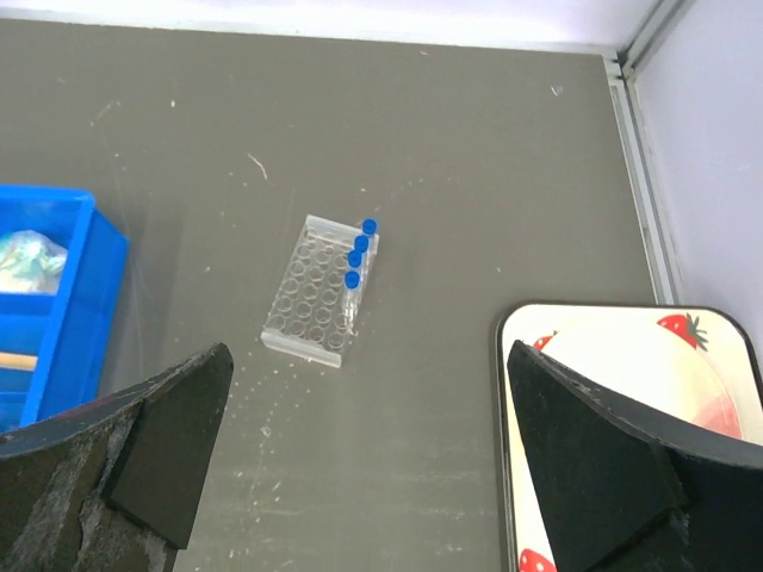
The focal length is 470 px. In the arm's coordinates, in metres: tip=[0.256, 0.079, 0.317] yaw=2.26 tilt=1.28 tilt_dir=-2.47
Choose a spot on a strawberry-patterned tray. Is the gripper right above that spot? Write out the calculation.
Strawberry-patterned tray: pixel (687, 358)
Going straight down, the gripper lands at: (358, 444)
Gap right in the image ≈ 0.329 m
Gap up in the image ≈ 0.081 m
Image right, in the arm's axes = (cos(yaw), sin(yaw)) = (cos(2.26), sin(2.26)) = (-0.636, 0.772)
Image up, in the arm's axes = (-sin(yaw), cos(yaw)) = (-0.772, -0.636)
Move = gap right * image right + gap up * image up = 0.329 * (-0.636, 0.772) + 0.081 * (-0.772, -0.636) = (-0.272, 0.202) m
New position = tip + move = (0.256, 0.079) + (-0.272, 0.202) = (-0.016, 0.281) m
Distance to move = sqrt((-0.272)^2 + 0.202^2) = 0.339 m
Lined up (within 0.02 m)? 0.339 >= 0.02, so no
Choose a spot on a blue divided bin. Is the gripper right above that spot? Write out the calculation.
Blue divided bin: pixel (62, 328)
Going straight down, the gripper lands at: (358, 444)
Gap right in the image ≈ -0.238 m
Gap up in the image ≈ 0.079 m
Image right, in the arm's axes = (cos(yaw), sin(yaw)) = (cos(2.26), sin(2.26)) = (-0.636, 0.772)
Image up, in the arm's axes = (-sin(yaw), cos(yaw)) = (-0.772, -0.636)
Move = gap right * image right + gap up * image up = -0.238 * (-0.636, 0.772) + 0.079 * (-0.772, -0.636) = (0.090, -0.234) m
New position = tip + move = (0.256, 0.079) + (0.090, -0.234) = (0.346, -0.155) m
Distance to move = sqrt(0.090^2 + (-0.234)^2) = 0.251 m
Lined up (within 0.02 m)? 0.251 >= 0.02, so no
